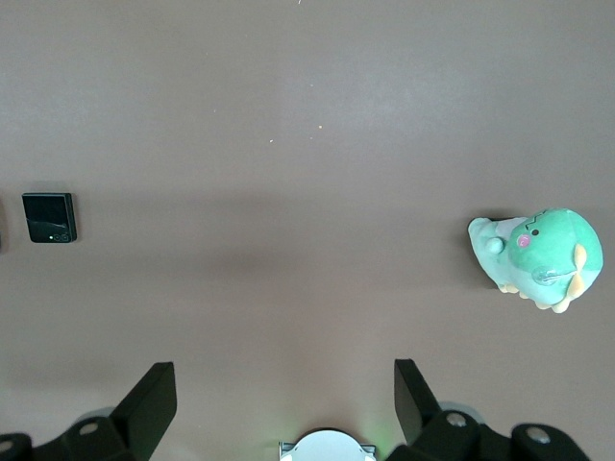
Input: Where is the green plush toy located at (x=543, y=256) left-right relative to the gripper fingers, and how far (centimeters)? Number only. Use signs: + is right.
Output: 30.4
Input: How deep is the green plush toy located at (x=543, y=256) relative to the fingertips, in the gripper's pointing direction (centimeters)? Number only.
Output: 29.4
